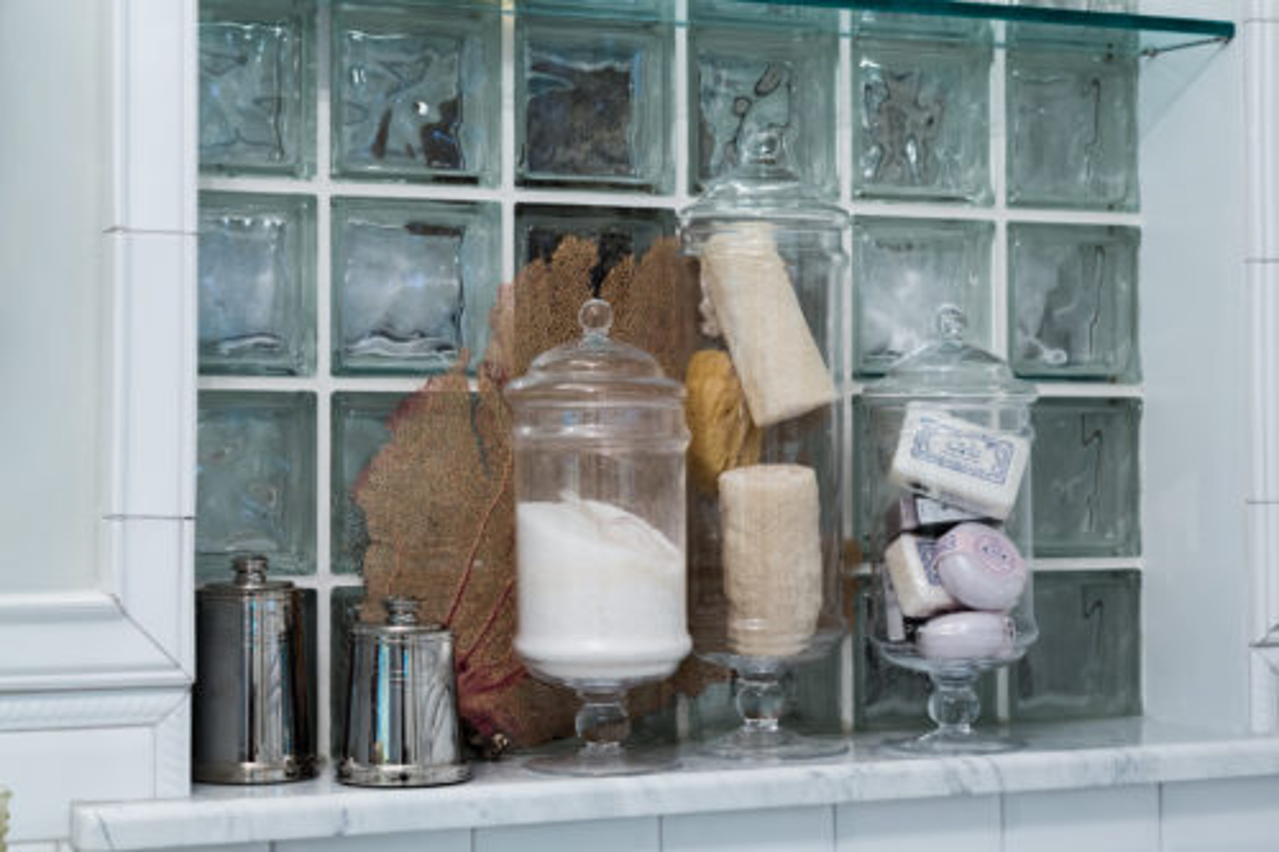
1. Find the true width of the stainless steel canister @ (254, 679). I need it in metres. Round it. Leave out the unit.
0.1
2. What is the real-world size of the stainless steel canister @ (254, 679) at its longest (metres)? Round it. Leave out the unit.
0.2
3. Which item takes up more length in the real world, the glass block @ (254, 482) or the chrome canister lid @ (249, 579)?
glass block
